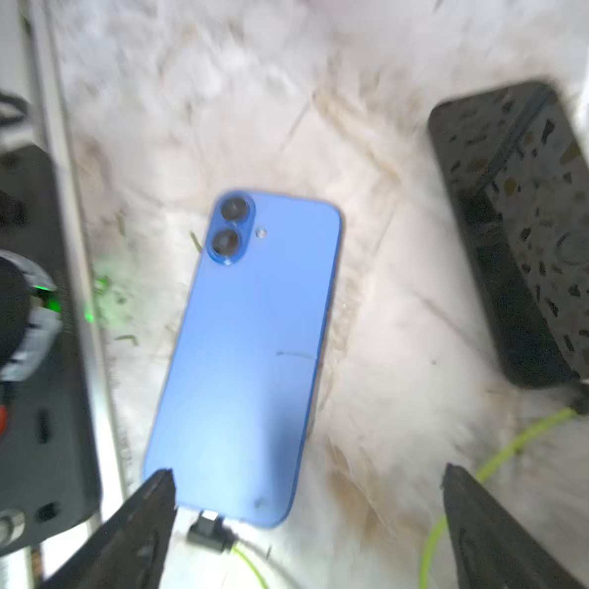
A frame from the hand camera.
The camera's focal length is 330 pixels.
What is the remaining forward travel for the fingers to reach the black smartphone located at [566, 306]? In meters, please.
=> 0.075
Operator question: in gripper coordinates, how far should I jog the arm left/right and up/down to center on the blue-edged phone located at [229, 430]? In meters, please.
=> 0.039 left, then 0.034 down
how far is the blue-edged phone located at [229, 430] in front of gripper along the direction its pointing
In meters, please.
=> 0.050
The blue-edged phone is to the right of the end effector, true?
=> No.
